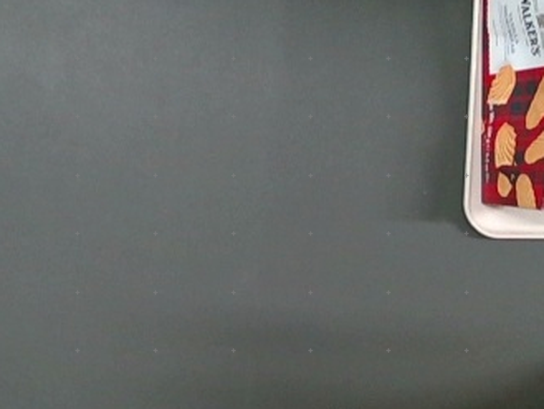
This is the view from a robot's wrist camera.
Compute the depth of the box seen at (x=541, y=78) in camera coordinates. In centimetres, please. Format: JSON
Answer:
{"estimate_cm": 56.8}
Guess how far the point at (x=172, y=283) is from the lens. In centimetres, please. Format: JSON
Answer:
{"estimate_cm": 61.9}
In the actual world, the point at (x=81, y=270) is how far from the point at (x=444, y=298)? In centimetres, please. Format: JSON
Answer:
{"estimate_cm": 35.6}
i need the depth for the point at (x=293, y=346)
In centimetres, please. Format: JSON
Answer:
{"estimate_cm": 64.0}
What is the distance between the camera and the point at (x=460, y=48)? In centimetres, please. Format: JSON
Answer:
{"estimate_cm": 63.6}
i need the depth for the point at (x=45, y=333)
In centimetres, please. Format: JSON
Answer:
{"estimate_cm": 60.6}
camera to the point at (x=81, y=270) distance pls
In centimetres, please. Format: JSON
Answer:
{"estimate_cm": 60.6}
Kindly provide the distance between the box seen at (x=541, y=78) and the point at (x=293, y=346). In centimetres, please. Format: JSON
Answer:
{"estimate_cm": 32.5}
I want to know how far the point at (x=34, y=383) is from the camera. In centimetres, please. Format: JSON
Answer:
{"estimate_cm": 60.9}
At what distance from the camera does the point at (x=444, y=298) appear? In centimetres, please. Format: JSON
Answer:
{"estimate_cm": 65.6}
